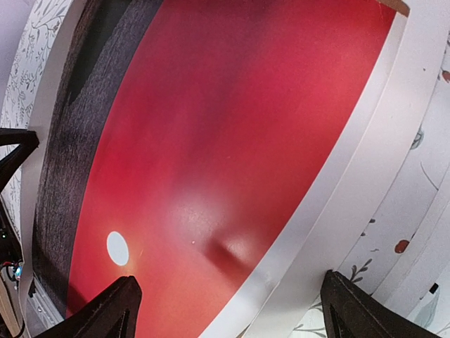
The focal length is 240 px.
Input: The small white sun, relative to the gripper: left side or right side?
Output: left
Input: How far to go forward till I'm level with the small white sun? Use centimeters.
Output: That'd be 5 cm.
